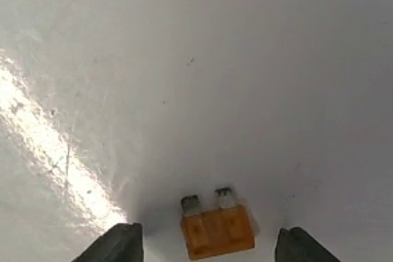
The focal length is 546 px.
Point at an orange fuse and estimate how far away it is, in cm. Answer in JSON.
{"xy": [217, 227], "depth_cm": 15.2}
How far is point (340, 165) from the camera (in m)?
0.14
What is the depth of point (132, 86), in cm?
13.6
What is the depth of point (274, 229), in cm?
15.5
